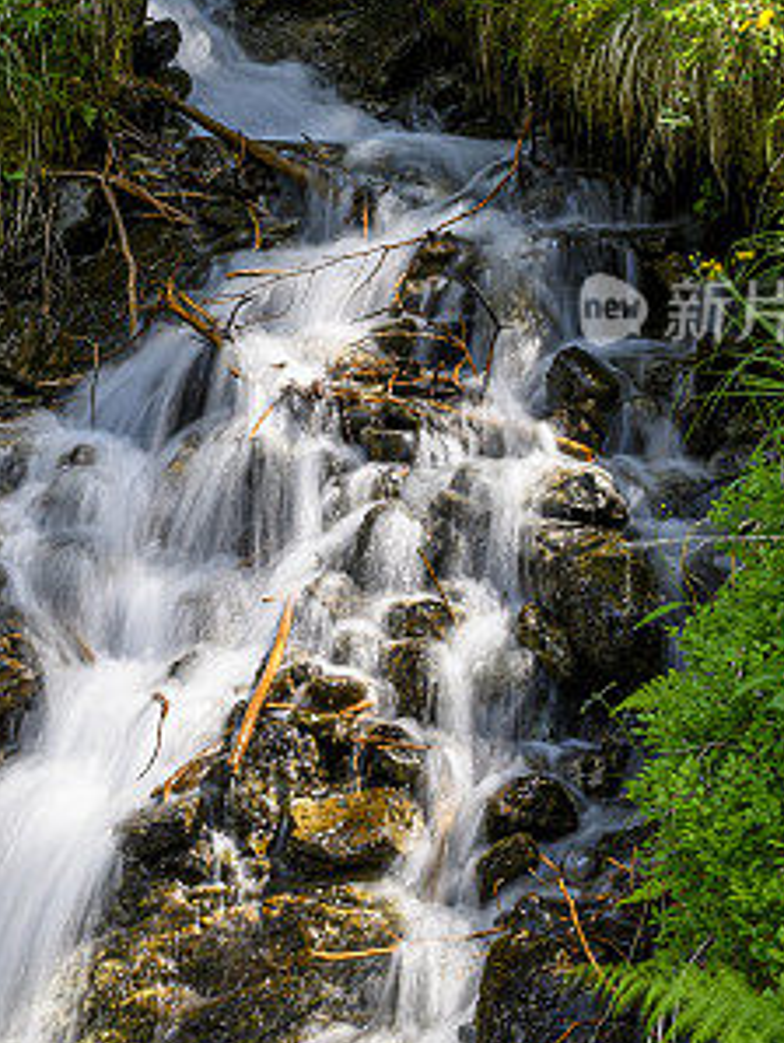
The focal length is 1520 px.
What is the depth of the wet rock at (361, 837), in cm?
420.7
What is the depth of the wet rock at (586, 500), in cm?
499.6
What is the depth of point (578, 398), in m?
5.473
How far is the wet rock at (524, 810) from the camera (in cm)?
413.3
